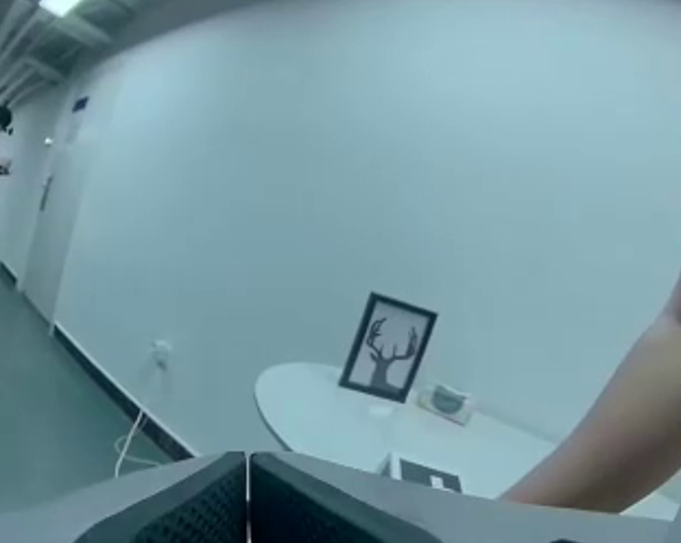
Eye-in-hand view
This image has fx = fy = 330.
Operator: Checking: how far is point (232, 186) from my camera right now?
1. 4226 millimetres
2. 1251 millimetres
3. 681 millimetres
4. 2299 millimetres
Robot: 2. 1251 millimetres
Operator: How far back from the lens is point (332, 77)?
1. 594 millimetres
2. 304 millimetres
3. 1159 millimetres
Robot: 3. 1159 millimetres
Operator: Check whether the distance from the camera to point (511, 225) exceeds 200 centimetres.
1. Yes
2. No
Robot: 2. No
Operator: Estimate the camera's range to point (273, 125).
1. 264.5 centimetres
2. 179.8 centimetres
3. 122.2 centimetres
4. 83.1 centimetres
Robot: 3. 122.2 centimetres
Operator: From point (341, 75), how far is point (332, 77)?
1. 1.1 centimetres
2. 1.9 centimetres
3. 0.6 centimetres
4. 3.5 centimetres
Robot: 4. 3.5 centimetres
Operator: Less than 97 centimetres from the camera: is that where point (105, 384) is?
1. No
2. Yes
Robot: 1. No
